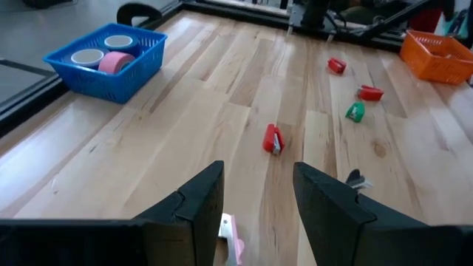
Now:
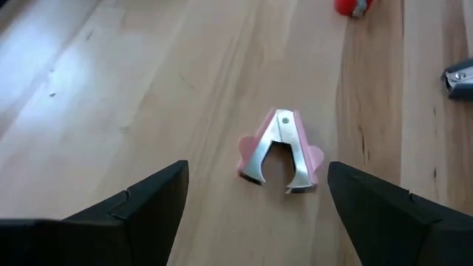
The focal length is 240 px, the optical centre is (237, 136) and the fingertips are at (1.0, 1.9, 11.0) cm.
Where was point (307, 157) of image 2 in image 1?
[236, 247]
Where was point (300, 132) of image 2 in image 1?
[233, 230]
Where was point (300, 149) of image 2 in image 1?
[232, 242]
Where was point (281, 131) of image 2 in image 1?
[222, 229]
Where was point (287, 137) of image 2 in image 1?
[225, 233]
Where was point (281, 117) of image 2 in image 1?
[223, 219]
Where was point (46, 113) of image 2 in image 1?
[48, 207]
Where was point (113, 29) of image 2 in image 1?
[111, 146]
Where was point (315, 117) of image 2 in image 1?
[245, 219]
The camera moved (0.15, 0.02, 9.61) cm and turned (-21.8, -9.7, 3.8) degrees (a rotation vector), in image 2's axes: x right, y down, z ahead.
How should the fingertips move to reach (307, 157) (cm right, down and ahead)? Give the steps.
Same point in image 1: (236, 247)
Lens distortion: small
Without the rotation = (236, 247) rotated by (21.8, 9.7, -3.8) degrees = (280, 148)
Parallax in x = 280 - 307 = -27 px
Pixels from centre = 280 - 237 = 43 px
Depth = (focal length · move right - pixels from centre · move ahead) / parallax = (240 · 0.15 - 43 · 9.61) / (-27) = (36 - 413.23) / (-27) = -377.23 / (-27) = 14.0 cm
Right of the camera = (x - centre x) · depth / focal length = (307 - 237) · 14.0 / 240 = 4.1 cm
Down from the camera = (y - centre y) · depth / focal length = (157 - 136) · 14.0 / 240 = 1.2 cm
Offset = (right, down, depth) - fingertips = (4.1, 1.2, 14.0) - (1.0, 1.9, 11.0) = (3.1, -0.7, 3.0) cm
Would the fingertips close on that exact spot? no
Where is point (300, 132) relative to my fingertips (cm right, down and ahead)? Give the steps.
Same point in image 1: (233, 230)
Lens distortion: small
Without the rotation = (233, 230) rotated by (21.8, 9.7, -3.8) degrees = (276, 133)
Parallax in x = 276 - 300 = -24 px
Pixels from centre = 276 - 237 = 39 px
Depth = (focal length · move right - pixels from centre · move ahead) / parallax = (240 · 0.15 - 39 · 9.61) / (-24) = (36 - 374.79) / (-24) = -338.79 / (-24) = 14.1 cm
Right of the camera = (x - centre x) · depth / focal length = (300 - 237) · 14.1 / 240 = 3.7 cm
Down from the camera = (y - centre y) · depth / focal length = (132 - 136) · 14.1 / 240 = -0.2 cm
Offset = (right, down, depth) - fingertips = (3.7, -0.2, 14.1) - (1.0, 1.9, 11.0) = (2.7, -2.1, 3.1) cm
Would the fingertips close on that exact spot? no
